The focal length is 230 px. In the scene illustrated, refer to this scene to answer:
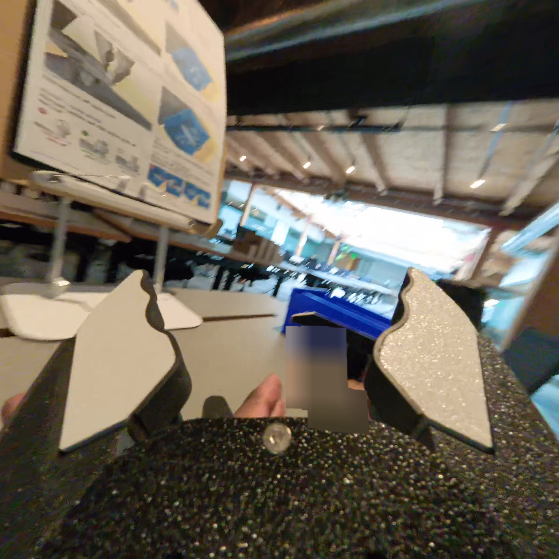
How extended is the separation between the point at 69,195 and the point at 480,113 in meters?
4.39

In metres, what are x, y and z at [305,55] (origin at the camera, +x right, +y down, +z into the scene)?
(0.268, -2.337, 2.443)

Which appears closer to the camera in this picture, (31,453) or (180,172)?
(31,453)

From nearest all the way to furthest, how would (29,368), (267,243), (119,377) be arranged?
1. (119,377)
2. (29,368)
3. (267,243)

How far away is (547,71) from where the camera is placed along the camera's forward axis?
1.49 m

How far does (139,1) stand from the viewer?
361 mm

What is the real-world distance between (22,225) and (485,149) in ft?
17.28

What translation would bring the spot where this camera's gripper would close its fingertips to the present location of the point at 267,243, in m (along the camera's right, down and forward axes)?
(-0.146, -0.449, 2.826)

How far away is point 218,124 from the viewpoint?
0.49 meters

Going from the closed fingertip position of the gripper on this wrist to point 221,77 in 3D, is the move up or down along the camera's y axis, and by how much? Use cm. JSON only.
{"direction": "up", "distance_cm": 42.4}

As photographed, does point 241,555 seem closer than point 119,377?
Yes

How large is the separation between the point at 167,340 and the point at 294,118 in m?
5.30

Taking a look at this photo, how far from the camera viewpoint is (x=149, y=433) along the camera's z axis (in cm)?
6.1

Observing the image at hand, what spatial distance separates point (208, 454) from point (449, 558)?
0.141 ft

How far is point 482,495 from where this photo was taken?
4.6 cm

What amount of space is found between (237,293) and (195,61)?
530 millimetres

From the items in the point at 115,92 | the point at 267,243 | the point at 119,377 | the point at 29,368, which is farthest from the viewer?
the point at 267,243

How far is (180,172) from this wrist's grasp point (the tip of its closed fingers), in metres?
0.38

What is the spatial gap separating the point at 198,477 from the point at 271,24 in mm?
2985

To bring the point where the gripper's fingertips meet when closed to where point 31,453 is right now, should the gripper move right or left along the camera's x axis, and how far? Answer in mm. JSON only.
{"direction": "left", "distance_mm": 53}

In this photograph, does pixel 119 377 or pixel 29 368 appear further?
pixel 29 368

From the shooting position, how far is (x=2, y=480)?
0.05 meters

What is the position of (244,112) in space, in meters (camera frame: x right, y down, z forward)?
(-0.443, -2.128, 2.989)

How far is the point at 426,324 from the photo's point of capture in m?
0.08

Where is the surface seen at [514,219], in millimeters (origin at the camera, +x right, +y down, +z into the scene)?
(4595, -1182, 4590)

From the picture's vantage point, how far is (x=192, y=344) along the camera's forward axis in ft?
1.11

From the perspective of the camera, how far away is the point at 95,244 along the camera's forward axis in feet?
4.63
